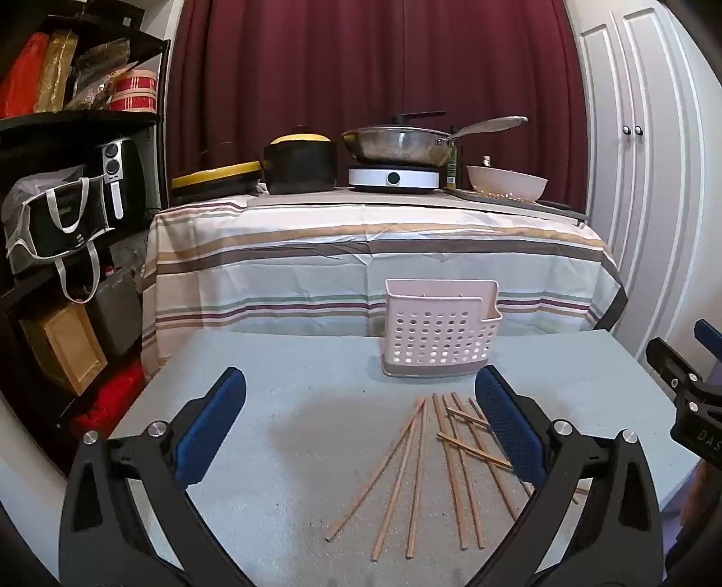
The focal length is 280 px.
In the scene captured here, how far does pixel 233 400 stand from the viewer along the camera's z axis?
90 millimetres

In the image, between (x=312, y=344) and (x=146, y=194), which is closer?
(x=312, y=344)

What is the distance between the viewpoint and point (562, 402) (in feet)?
1.117

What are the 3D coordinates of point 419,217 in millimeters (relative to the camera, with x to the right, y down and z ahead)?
(123, -159, 568)

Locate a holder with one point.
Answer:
[440, 328]

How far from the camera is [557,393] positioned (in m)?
0.360

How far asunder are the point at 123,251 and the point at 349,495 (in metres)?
0.959

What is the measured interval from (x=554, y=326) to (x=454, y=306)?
438 millimetres

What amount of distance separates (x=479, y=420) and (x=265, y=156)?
2.567 ft

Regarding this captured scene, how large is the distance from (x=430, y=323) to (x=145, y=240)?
0.968 meters

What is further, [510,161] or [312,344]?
[510,161]

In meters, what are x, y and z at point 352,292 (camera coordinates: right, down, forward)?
(-0.019, 0.001, 0.611)

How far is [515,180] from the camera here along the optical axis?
1.826 feet

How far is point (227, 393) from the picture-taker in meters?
0.087

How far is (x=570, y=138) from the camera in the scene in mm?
715

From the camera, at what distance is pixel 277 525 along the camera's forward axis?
20.3 cm

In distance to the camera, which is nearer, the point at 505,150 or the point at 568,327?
the point at 568,327

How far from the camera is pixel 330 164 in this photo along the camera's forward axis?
714 millimetres
